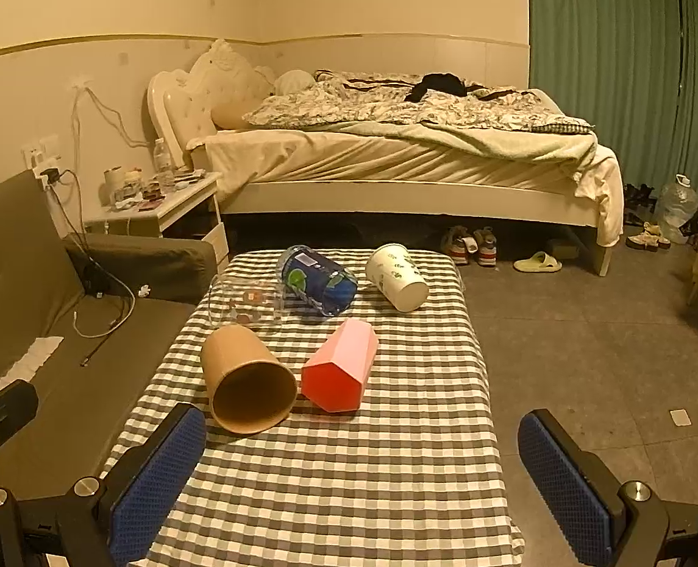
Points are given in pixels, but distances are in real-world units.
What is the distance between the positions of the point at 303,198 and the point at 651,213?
9.025ft

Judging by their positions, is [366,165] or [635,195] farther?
[635,195]

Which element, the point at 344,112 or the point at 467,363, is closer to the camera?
the point at 467,363

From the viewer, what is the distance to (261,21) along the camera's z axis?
2447 millimetres

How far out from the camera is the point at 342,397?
35.8cm

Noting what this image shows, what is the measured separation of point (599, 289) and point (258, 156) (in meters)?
1.642

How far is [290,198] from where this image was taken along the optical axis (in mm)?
1594

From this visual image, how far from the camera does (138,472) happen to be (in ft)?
0.231

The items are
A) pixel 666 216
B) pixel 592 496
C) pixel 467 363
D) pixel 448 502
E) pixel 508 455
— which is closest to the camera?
pixel 592 496

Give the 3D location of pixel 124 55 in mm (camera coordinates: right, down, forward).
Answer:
(-989, -1004, 1199)

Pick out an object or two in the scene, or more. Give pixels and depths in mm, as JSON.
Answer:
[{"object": "brown cup", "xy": [250, 377], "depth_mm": 399}]

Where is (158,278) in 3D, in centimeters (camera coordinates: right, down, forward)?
(-53.1, -2.0, 95.6)

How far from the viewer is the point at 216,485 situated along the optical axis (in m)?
0.297

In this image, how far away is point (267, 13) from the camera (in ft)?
7.897

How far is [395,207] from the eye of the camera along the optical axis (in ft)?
5.071

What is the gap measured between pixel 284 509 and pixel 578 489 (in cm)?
28.0

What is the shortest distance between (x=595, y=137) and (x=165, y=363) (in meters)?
1.716

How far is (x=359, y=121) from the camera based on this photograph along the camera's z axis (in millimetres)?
1491
